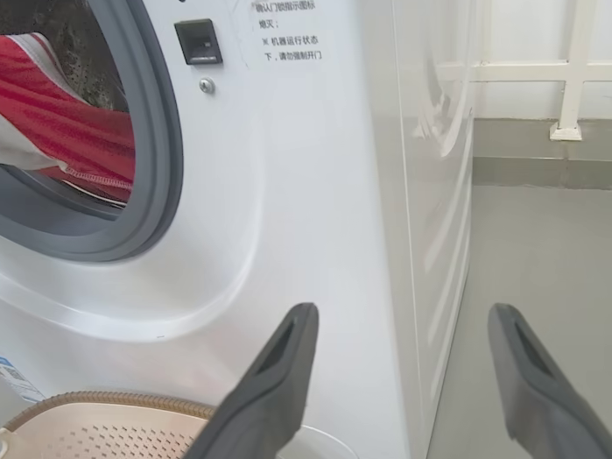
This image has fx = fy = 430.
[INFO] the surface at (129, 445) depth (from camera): 50.6 cm
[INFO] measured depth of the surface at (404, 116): 24.5 cm
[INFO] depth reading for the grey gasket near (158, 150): 28.9 cm
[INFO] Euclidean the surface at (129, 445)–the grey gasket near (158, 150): 37.8 cm
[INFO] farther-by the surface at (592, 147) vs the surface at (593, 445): 77.1 cm
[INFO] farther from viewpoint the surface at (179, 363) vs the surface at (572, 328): the surface at (572, 328)
